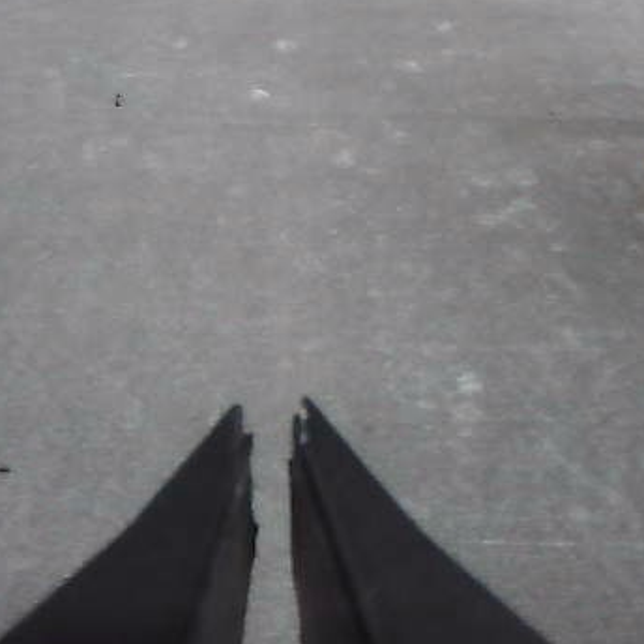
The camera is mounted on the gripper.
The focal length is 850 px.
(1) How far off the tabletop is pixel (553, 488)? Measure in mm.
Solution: approx. 0 mm
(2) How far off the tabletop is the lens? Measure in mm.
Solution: approx. 204 mm
